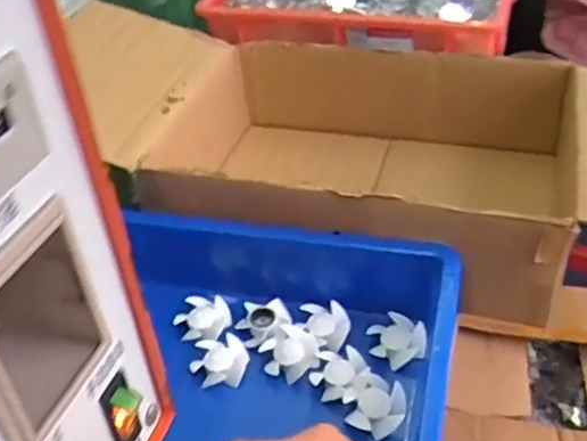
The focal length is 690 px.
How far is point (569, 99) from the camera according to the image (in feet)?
2.343

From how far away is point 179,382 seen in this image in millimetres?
558

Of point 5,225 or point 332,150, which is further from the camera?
point 332,150

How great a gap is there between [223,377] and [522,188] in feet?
1.435

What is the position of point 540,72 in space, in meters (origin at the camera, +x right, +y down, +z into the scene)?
(0.249, -0.149, 0.700)

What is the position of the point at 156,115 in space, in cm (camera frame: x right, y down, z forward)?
(-13.5, -10.3, 68.3)

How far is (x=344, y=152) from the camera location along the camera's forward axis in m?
0.832

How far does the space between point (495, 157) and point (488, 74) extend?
0.357ft

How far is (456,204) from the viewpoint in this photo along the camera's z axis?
0.833 metres

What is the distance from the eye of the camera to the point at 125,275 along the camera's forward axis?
23.0cm

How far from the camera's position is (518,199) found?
813mm

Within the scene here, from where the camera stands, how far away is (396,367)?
0.557 metres

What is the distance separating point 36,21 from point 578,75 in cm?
63.7

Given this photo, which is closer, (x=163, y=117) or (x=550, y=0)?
(x=163, y=117)

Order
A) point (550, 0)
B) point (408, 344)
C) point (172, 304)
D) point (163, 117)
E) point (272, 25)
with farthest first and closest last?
point (550, 0) > point (272, 25) > point (163, 117) > point (172, 304) > point (408, 344)

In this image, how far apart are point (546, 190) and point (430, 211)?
1.043 ft

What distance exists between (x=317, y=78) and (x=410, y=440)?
16.53 inches

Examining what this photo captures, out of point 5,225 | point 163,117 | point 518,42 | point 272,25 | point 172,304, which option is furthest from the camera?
point 518,42

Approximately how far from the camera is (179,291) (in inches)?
25.45

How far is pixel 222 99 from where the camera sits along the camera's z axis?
2.686ft

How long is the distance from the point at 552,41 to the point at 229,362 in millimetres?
1091

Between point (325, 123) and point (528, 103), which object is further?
point (325, 123)

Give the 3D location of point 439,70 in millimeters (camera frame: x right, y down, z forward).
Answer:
(154, -158, 730)
